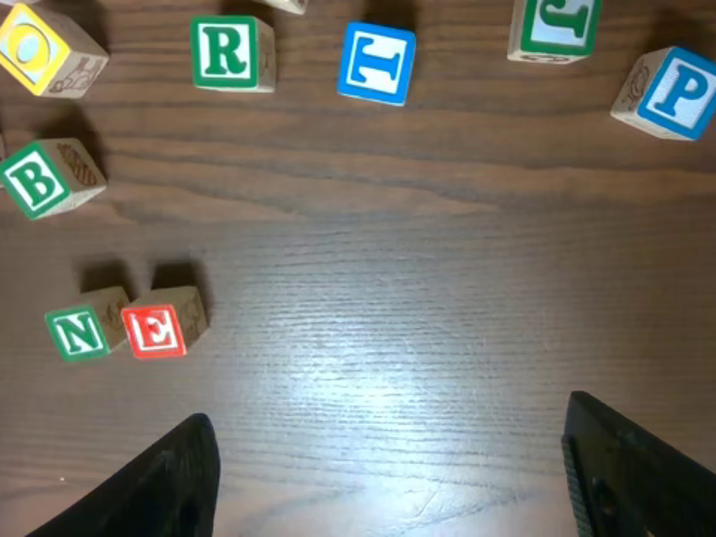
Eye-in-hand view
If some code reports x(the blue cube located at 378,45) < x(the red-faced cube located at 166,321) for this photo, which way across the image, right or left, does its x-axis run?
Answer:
Left.
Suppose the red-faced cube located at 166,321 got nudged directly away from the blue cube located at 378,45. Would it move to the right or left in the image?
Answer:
Left.
